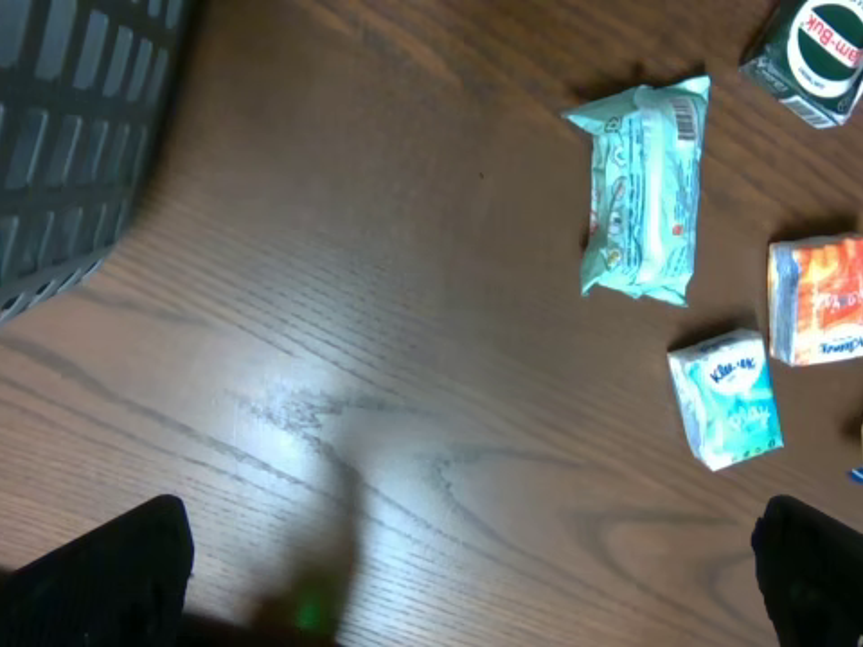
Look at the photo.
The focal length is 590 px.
the teal packet at pixel column 640, row 124 distance along gripper axis (inches): 9.6
move to the grey basket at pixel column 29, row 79 in tool frame (inches): left by 5.0, then up by 2.5, then forward by 4.4
TCP lateral offset to the teal packet at pixel column 640, row 124 (inches): right by 3.5
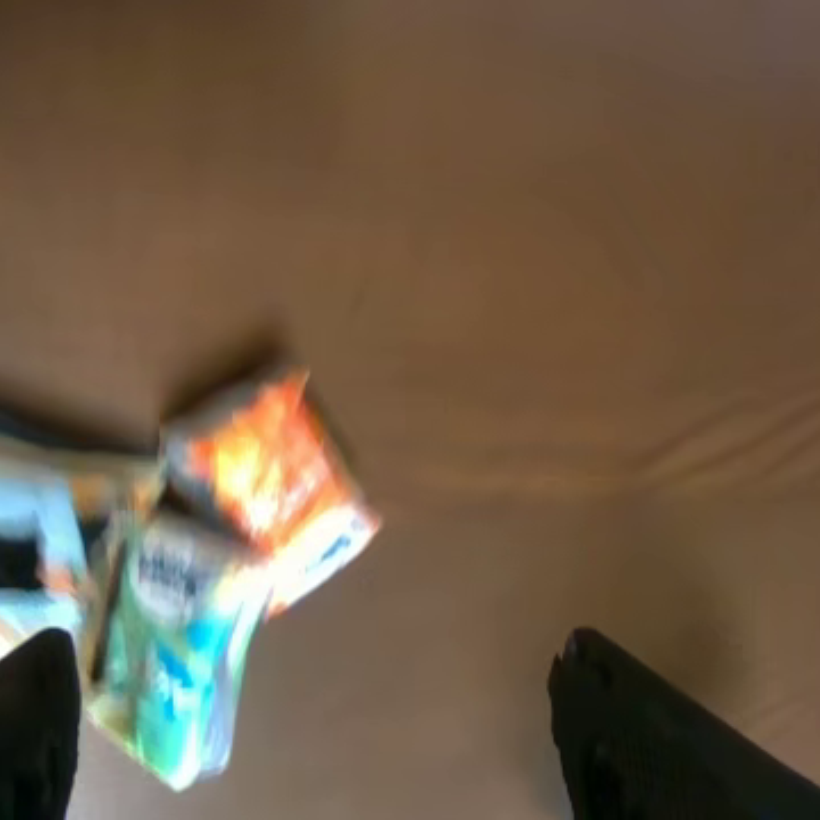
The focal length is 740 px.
the green packet distance along gripper axis (inches): 4.2
TCP lateral offset to the green packet (inches): left by 1.4
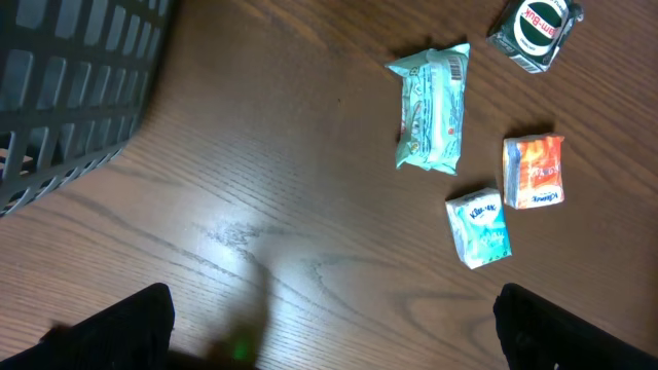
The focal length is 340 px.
the grey basket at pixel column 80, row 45 distance along gripper axis (inches): 4.4
TCP lateral offset to the teal packet at pixel column 433, row 70 (inches): right by 3.6
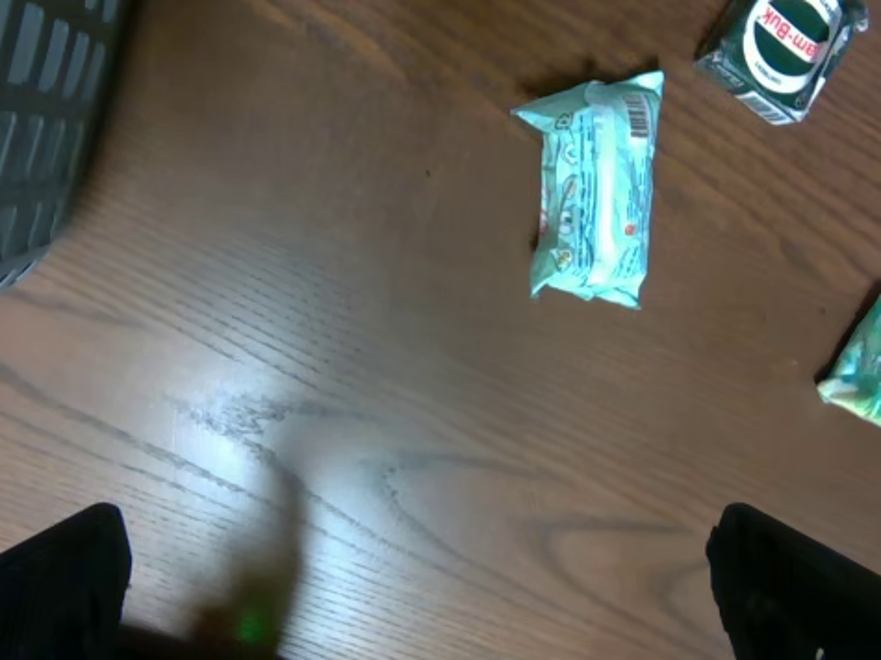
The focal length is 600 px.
the teal packet at pixel column 592, row 121 distance along gripper axis (inches): 9.7
TCP lateral offset to the teal packet at pixel column 592, row 121 (inches): right by 3.5
